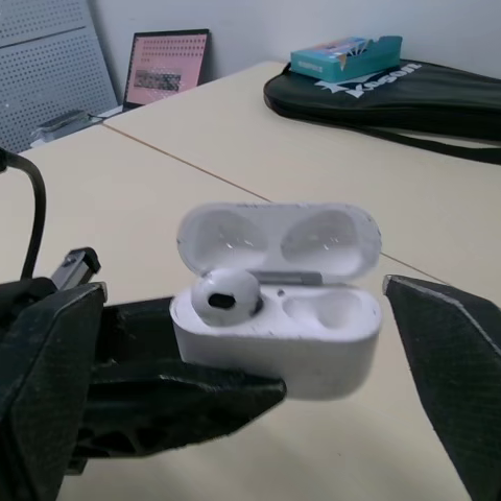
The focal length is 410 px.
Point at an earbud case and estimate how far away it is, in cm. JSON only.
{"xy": [310, 338], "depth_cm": 9.0}
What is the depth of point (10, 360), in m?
0.064
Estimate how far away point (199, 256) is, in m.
0.109
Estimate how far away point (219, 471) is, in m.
0.214
